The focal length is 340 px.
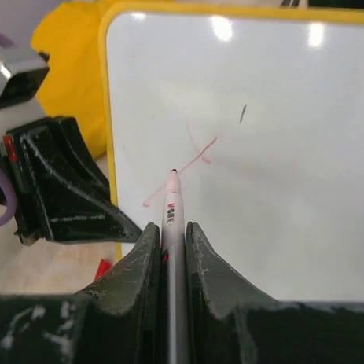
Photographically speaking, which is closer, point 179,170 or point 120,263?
point 120,263

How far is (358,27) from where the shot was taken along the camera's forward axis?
153 millimetres

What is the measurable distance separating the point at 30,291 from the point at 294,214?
34.8 centimetres

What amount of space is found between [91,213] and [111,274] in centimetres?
20.0

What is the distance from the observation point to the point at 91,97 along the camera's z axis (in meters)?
0.482

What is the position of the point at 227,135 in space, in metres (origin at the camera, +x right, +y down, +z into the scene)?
(0.028, -0.028, 0.208)

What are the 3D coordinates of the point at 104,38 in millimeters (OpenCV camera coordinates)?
(-51, -94, 221)

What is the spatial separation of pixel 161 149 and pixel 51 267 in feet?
0.890

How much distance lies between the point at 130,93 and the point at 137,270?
163mm

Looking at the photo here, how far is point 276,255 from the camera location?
0.751ft

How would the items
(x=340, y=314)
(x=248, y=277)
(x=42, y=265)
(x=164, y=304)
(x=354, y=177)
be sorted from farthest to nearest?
1. (x=42, y=265)
2. (x=248, y=277)
3. (x=354, y=177)
4. (x=164, y=304)
5. (x=340, y=314)

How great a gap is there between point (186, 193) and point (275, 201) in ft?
0.208

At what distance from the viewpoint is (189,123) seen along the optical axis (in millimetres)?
217

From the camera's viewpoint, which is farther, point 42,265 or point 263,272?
point 42,265

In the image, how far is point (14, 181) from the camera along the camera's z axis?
275mm

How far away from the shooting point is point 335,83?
0.168 m

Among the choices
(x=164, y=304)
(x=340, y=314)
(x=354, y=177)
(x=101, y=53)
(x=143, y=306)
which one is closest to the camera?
(x=340, y=314)

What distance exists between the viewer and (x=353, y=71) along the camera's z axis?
0.530 feet

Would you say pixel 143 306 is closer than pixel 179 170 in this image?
Yes

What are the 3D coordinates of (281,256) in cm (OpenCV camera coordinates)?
(6.7, 5.0, 22.8)

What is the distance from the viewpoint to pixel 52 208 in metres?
0.285

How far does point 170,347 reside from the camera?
0.280 feet

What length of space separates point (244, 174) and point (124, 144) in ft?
0.301
